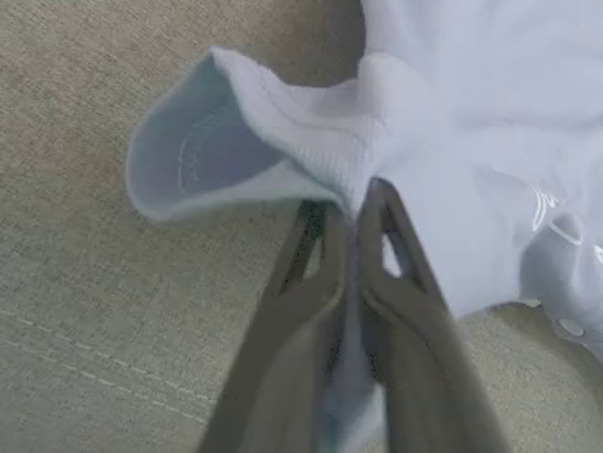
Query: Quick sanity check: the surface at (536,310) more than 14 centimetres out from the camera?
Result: Yes
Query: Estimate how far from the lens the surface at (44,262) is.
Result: 19.0 centimetres
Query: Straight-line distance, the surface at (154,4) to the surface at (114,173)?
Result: 6.1 centimetres
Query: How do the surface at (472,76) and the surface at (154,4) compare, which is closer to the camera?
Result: The surface at (154,4)
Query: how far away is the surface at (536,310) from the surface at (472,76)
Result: 13.3 centimetres
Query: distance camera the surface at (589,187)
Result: 37.8 centimetres
